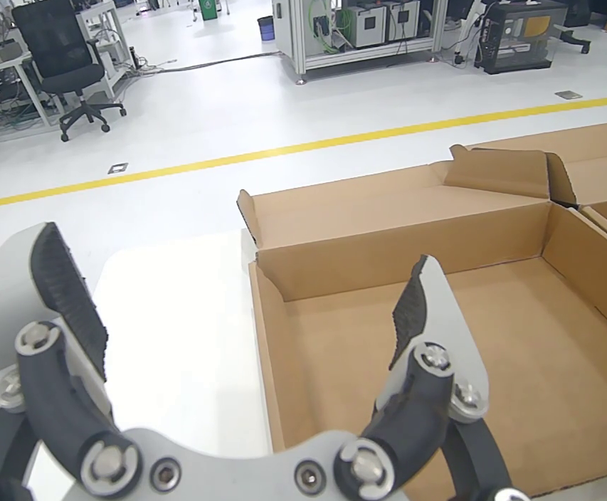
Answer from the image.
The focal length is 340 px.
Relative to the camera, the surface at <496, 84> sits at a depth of 2.53 m.
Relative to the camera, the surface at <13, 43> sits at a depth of 2.42 m.
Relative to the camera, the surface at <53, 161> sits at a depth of 2.24 m.
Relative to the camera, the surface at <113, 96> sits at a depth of 2.87 m.
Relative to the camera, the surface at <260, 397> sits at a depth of 0.32 m.
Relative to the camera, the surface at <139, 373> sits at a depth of 0.33 m.
